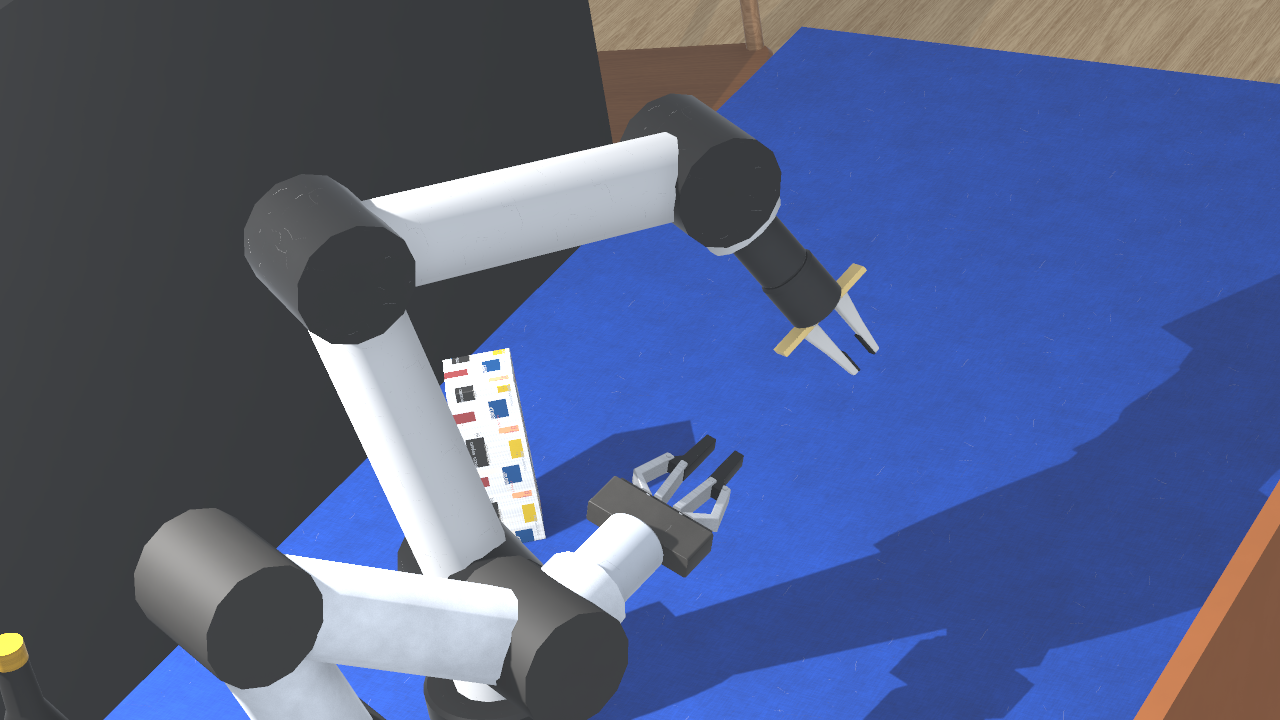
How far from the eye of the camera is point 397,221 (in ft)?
7.869

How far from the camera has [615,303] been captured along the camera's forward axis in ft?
10.699

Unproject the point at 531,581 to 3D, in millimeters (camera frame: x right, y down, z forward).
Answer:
(-88, 180, 2376)

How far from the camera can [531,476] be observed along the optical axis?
2.861 meters

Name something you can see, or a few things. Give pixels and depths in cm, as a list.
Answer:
- box (496, 437): 283.2 cm

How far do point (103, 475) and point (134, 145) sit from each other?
1.204ft

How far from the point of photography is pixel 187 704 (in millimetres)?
2762

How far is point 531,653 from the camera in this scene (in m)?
2.319

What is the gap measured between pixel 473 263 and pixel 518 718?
439 mm

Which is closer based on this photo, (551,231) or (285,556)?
(285,556)

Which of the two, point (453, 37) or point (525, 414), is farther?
point (453, 37)

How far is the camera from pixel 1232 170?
10.855 feet

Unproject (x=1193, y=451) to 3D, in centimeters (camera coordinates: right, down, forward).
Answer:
(54.4, 9.0, 286.7)

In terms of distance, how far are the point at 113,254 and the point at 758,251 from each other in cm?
86.7

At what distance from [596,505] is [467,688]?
263mm

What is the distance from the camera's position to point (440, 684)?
8.774ft

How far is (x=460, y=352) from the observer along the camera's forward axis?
3.812 meters

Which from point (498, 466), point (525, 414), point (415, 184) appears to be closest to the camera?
point (498, 466)
